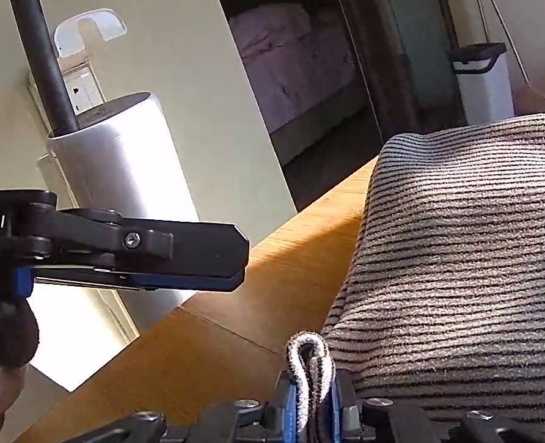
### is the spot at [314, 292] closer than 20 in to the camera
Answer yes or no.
yes

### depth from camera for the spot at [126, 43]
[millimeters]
674 mm

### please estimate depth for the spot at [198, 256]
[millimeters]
158 mm

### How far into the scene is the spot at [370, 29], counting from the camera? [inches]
58 in

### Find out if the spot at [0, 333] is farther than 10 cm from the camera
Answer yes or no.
yes

